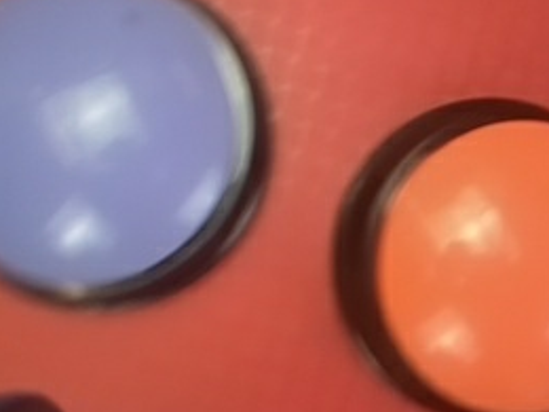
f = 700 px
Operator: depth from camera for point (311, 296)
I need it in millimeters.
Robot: Approximately 192 mm.
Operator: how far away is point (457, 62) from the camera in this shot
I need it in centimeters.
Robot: The camera is 19.4 cm from point (457, 62).
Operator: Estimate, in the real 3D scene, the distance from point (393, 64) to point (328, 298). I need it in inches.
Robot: It comes to 2.7 in.
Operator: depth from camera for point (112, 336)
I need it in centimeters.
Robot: About 19.1 cm from the camera.
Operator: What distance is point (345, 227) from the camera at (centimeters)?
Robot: Looks like 17.7 cm.
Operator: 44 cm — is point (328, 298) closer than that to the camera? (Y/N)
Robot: Y
